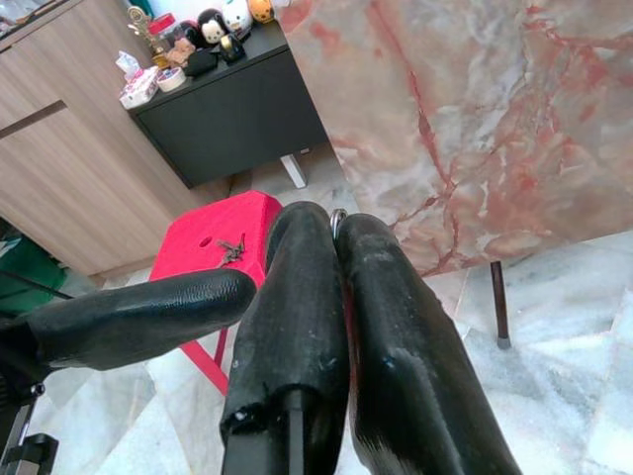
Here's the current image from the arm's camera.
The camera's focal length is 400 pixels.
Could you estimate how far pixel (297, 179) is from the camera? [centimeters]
Approx. 152 cm.
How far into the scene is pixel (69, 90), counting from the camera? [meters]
Approx. 1.08 m.
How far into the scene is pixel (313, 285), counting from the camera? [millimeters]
Approx. 64 mm.
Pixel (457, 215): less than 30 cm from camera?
No.
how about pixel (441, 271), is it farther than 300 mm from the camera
Yes.
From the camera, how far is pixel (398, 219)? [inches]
Approx. 27 in.
